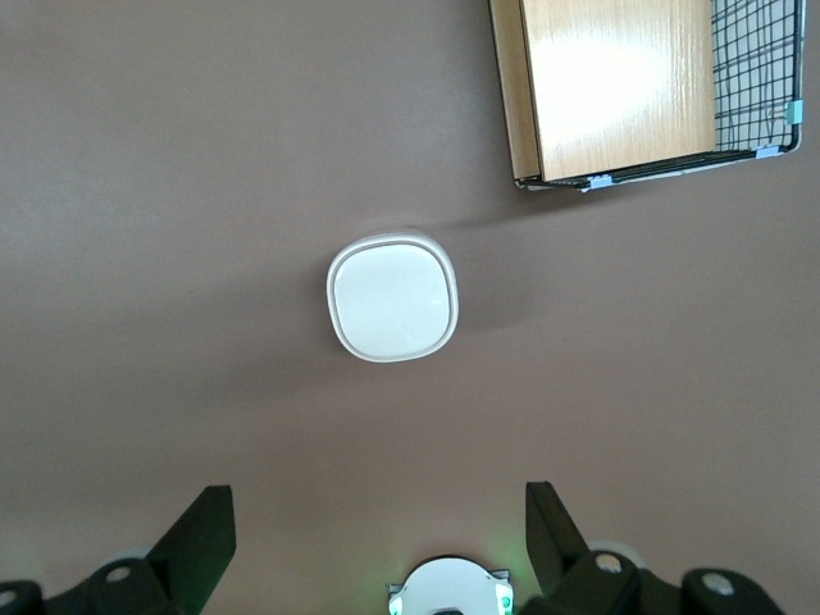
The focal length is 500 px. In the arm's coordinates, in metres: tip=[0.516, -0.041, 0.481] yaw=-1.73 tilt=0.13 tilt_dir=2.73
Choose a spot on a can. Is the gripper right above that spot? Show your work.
Can: pixel (392, 299)
Where the gripper would land: (418, 272)
Error right in the image ≈ -0.027 m
Error up in the image ≈ -0.027 m
Image right, in the arm's axes = (cos(yaw), sin(yaw)) = (cos(-1.73), sin(-1.73)) = (-0.159, -0.987)
Image up, in the arm's axes = (-sin(yaw), cos(yaw)) = (0.987, -0.159)
Move = error right · image right + error up · image up = -0.027 · (-0.159, -0.987) + (-0.027) · (0.987, -0.159) = (-0.022, 0.031) m
New position = tip + move = (0.516, -0.041) + (-0.022, 0.031) = (0.494, -0.010) m
Length of the move = √((-0.022)² + 0.031²) = 0.038 m
Lined up (within 0.02 m)? 0.038 ≥ 0.02, so no
